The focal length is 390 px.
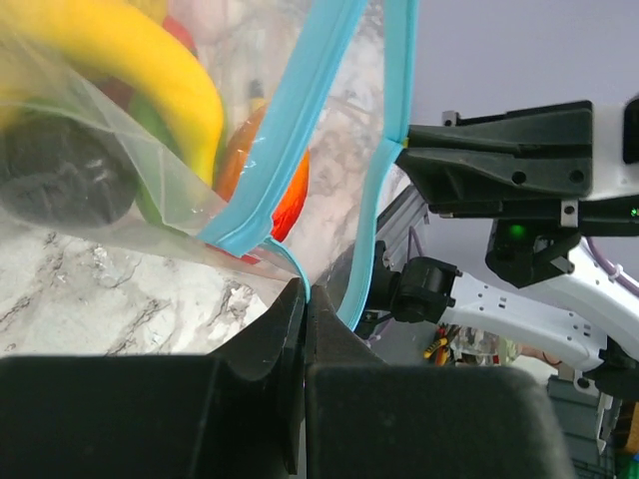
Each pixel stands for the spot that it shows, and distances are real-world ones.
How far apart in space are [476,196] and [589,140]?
7.1cm

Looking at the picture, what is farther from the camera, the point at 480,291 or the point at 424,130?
the point at 480,291

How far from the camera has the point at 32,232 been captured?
10.09 inches

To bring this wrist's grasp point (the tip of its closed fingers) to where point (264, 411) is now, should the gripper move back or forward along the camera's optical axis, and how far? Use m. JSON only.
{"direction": "back", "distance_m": 0.099}

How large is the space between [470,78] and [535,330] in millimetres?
435

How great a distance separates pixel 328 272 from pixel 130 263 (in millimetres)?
295

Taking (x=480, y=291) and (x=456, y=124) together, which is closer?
(x=456, y=124)

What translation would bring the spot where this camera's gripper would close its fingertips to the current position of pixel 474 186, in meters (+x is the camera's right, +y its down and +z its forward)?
(0.107, -0.057, 0.107)

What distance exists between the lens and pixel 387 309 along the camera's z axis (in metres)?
0.581

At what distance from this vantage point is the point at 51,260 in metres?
0.266

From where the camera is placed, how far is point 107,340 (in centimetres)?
30.1

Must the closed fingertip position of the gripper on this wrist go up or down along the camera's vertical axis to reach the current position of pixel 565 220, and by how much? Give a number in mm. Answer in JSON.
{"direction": "up", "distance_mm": 34}

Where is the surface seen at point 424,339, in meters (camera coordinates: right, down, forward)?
(0.233, 0.217, 0.886)

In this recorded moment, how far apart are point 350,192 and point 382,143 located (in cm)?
38.0

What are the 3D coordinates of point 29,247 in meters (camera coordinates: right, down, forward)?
(-0.194, 0.002, 0.256)

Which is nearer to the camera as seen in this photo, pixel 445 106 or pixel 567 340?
pixel 567 340

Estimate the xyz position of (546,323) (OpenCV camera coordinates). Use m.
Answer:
(0.283, 0.100, 0.489)

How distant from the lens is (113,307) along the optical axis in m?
0.303

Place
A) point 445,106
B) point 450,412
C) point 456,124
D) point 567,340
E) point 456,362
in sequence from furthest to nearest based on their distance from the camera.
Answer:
point 456,362 > point 445,106 > point 567,340 > point 456,124 > point 450,412

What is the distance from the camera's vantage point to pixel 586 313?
41.6 cm

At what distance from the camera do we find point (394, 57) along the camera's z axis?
0.167 metres

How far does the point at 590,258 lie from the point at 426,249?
495 mm

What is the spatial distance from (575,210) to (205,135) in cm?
22.8

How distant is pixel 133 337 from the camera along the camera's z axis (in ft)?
1.046

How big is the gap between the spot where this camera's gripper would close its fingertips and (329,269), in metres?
0.411

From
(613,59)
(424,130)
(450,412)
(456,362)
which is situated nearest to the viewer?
(450,412)

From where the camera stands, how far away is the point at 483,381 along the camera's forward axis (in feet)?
0.106
